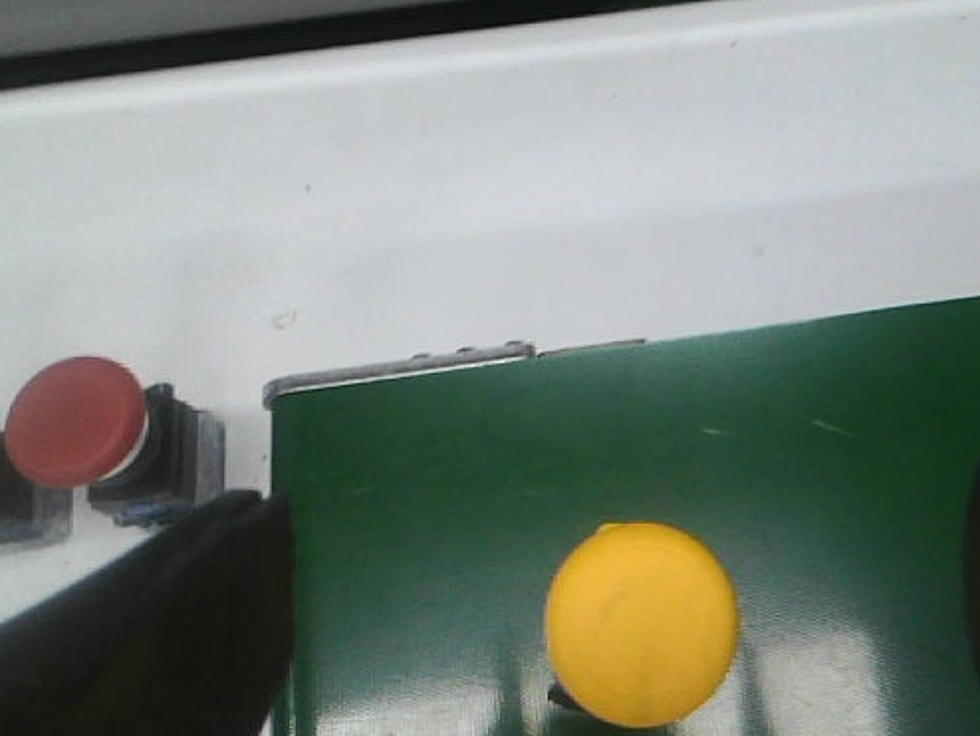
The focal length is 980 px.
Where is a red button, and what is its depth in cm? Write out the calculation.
Position in the image: (76, 421)
Edges: (76, 358), (76, 485)
Span in the image = 485 - 358 = 127 px
True span ≈ 3.6 cm
Distance = focal length · true span / span in the image = 980 · 3.6 / 127 = 27.8 cm
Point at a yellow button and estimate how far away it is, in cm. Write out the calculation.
Position in the image: (639, 610)
Edges: (642, 522), (642, 727)
Span in the image = 727 - 522 = 205 px
True span ≈ 3.3 cm
Distance = focal length · true span / span in the image = 980 · 3.3 / 205 = 15.8 cm
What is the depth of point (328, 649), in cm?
25.8
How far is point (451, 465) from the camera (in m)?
0.275
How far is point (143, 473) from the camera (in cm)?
29.9
